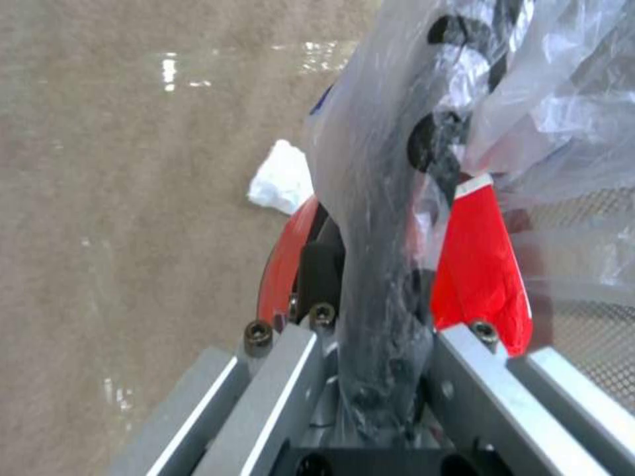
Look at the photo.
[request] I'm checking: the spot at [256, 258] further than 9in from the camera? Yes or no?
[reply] Yes
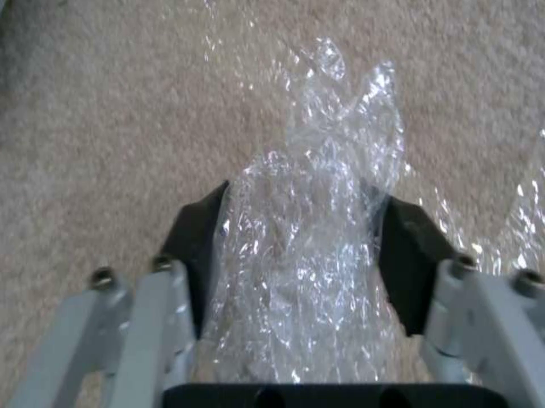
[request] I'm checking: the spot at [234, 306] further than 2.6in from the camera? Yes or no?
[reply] Yes
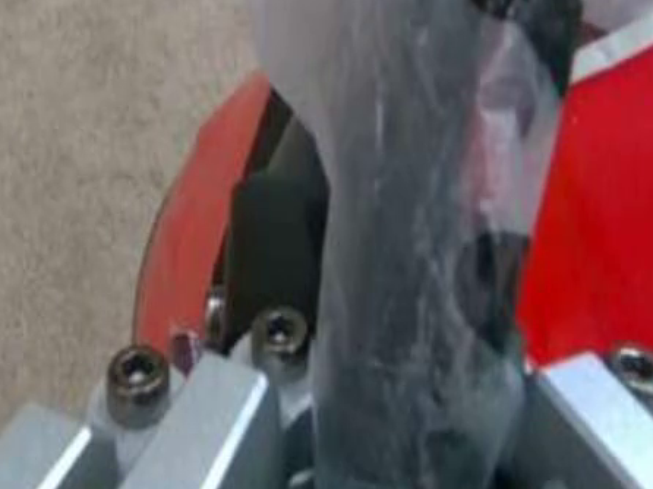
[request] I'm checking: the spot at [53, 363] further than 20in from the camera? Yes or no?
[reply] No
